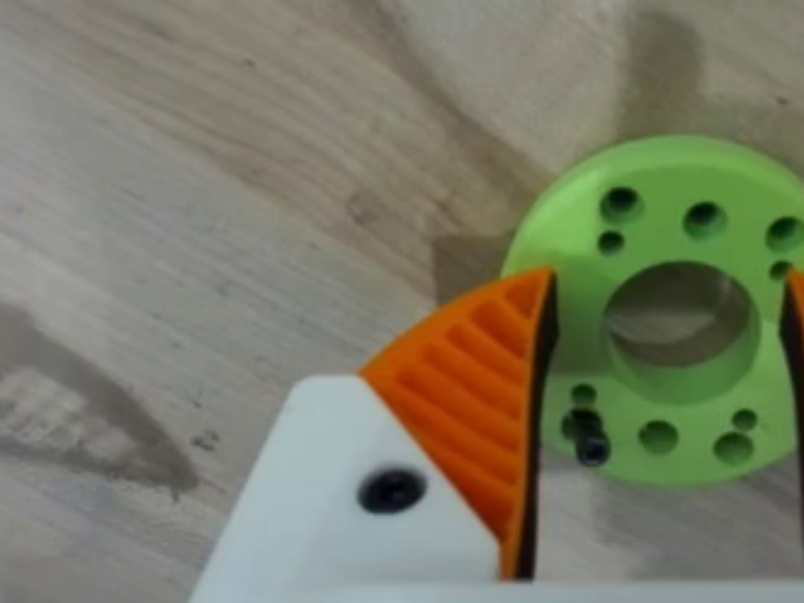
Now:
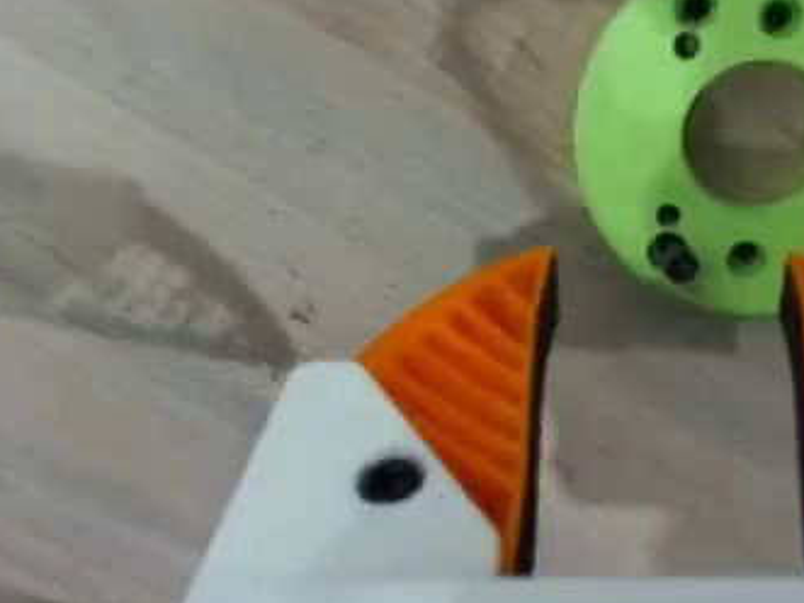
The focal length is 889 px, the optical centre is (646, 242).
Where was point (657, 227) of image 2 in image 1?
[572, 403]
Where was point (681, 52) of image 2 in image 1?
[604, 248]
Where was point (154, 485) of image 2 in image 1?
[45, 591]
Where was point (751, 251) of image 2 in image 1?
[665, 429]
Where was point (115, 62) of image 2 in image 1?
[2, 190]
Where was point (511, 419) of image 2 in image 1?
on the gripper
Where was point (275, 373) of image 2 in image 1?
[176, 495]
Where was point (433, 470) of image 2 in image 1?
on the gripper
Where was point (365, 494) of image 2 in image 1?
on the gripper
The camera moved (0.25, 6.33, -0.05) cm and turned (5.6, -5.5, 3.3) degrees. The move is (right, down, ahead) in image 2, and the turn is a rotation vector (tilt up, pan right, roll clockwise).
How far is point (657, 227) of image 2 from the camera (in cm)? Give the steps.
Same point in image 1: (572, 403)
Lens distortion: small
Without the rotation = (572, 403) rotated by (-5.6, 5.5, -3.3) degrees = (669, 496)
Disparity in y = 496 − 227 = 269 px
Pixels from centre = 496 − 242 = 254 px
Depth = (focal length × move down − pixels from centre × move ahead) / disparity = (889 × 6.33 − 254 × (-0.05)) / 269 = (5627.37 − (-12.7)) / 269 = 5640.07 / 269 = 21.0 cm
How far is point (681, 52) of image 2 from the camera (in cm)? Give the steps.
Same point in image 1: (604, 248)
Lens distortion: small
Without the rotation = (604, 248) rotated by (-5.6, 5.5, -3.3) degrees = (692, 335)
Disparity in y = 335 − 52 = 283 px
Pixels from centre = 335 − 242 = 93 px
Depth = (focal length × move down − pixels from centre × move ahead) / disparity = (889 × 6.33 − 93 × (-0.05)) / 283 = (5627.37 − (-4.65)) / 283 = 5632.02 / 283 = 19.9 cm
